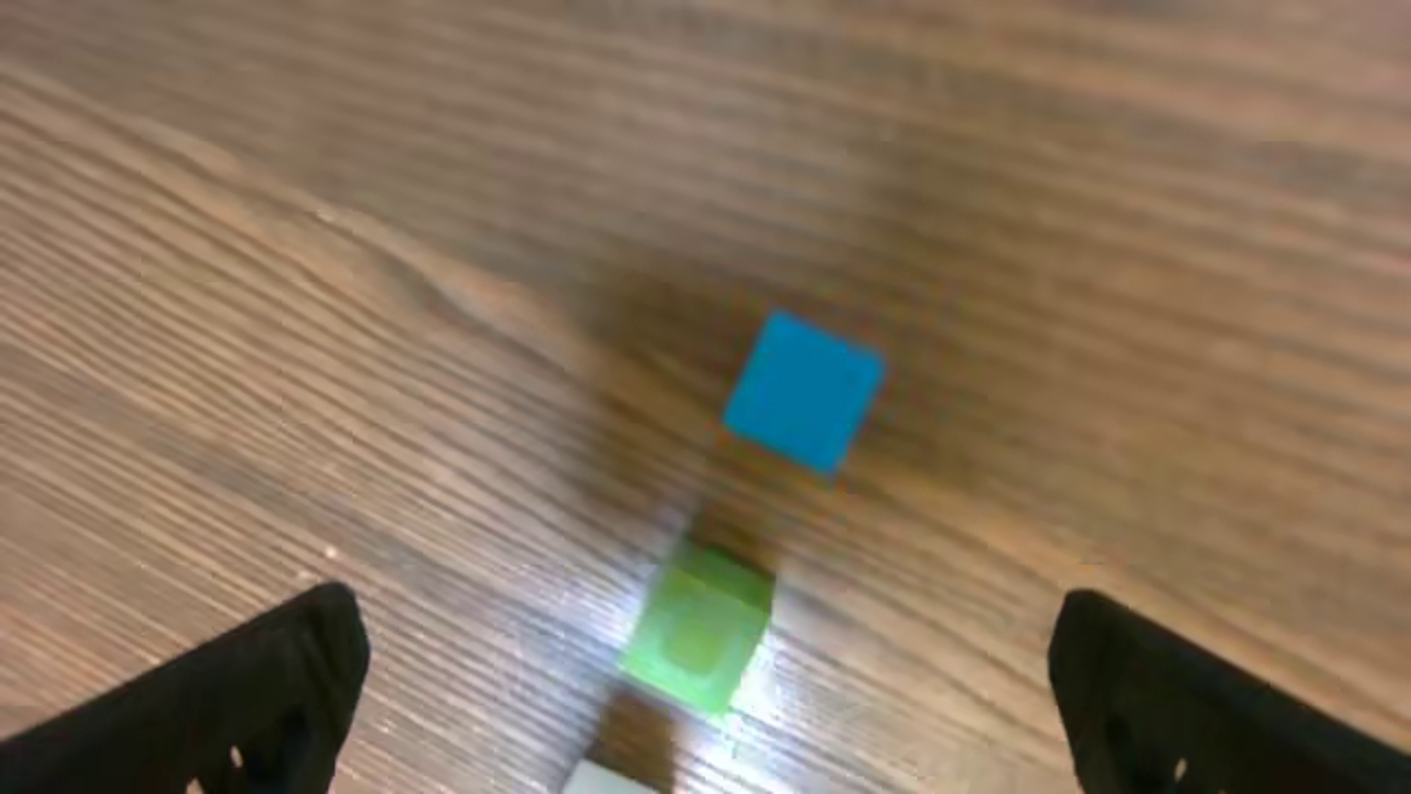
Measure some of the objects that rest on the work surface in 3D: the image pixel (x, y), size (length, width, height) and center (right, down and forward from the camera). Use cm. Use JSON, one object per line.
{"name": "green cube", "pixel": [706, 614], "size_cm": [2.9, 2.5, 2.8], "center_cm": [0.0, 5.0, 16.6]}

